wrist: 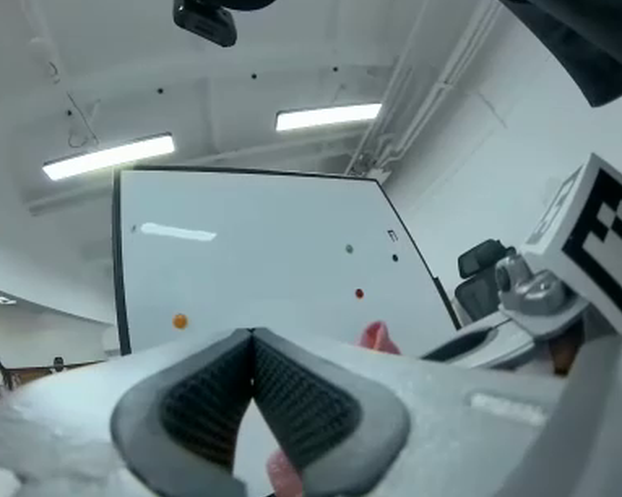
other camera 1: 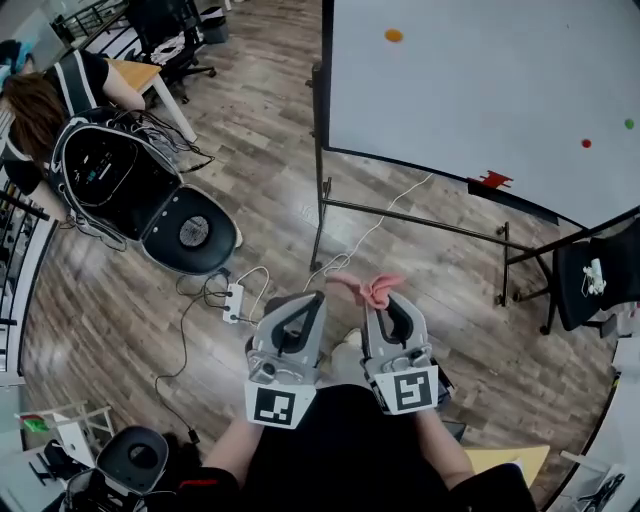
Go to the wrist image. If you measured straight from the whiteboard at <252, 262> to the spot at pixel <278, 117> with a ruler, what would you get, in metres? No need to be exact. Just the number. 1.8
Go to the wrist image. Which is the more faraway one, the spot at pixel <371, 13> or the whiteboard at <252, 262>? spot at pixel <371, 13>
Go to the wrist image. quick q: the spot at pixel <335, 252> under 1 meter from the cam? Yes
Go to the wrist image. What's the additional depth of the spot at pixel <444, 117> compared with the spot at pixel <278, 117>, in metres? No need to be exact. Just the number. 1.1
